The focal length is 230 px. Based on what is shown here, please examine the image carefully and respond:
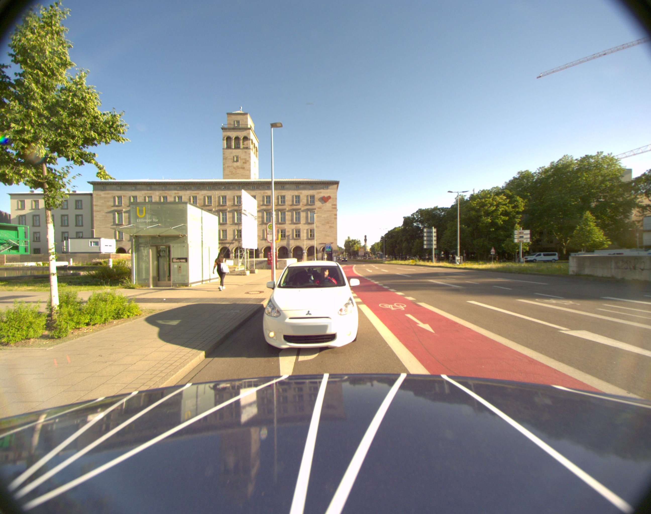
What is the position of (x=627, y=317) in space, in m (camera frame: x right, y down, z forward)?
(7.35, 1.41, 5.60)

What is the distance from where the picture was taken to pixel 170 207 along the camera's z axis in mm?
11269

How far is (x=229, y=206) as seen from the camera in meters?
55.5

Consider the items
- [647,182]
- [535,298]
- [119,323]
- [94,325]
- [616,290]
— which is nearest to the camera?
[94,325]

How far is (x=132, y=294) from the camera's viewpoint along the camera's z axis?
397 inches

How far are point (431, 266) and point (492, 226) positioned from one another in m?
34.1

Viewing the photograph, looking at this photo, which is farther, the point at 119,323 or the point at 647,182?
the point at 647,182

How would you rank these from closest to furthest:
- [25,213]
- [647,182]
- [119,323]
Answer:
1. [119,323]
2. [647,182]
3. [25,213]

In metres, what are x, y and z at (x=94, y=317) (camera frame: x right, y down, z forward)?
(-4.99, 1.24, 4.91)

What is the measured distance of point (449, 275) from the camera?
54.4ft

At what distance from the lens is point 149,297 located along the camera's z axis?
30.0 feet

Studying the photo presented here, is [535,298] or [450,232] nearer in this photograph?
[535,298]

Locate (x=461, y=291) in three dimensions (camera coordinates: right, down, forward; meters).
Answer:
(5.83, 1.39, 9.91)

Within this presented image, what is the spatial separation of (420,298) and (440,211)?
78.0m

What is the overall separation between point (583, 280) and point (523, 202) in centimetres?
5020

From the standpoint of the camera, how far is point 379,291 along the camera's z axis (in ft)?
34.7

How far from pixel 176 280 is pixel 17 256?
5864cm

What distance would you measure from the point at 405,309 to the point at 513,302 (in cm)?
385

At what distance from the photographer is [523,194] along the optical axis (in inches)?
2118

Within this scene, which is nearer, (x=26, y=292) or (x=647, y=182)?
(x=26, y=292)

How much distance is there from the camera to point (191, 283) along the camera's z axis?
11.6m

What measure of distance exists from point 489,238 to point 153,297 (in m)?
63.1

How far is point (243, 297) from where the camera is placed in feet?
29.8
